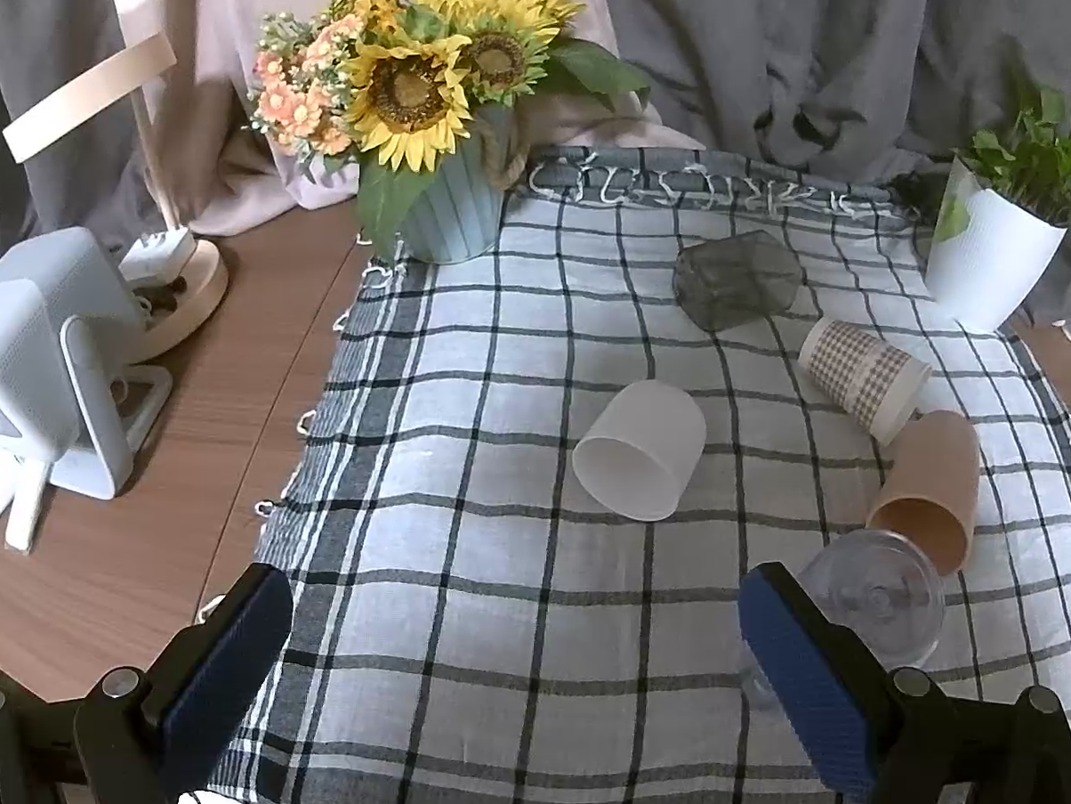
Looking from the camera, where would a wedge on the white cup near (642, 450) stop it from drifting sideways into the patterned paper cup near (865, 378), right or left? Right.
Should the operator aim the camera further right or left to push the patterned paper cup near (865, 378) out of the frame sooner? Left.
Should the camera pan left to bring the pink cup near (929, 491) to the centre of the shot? No.
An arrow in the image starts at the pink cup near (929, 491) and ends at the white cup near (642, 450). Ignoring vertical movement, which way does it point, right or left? Left.
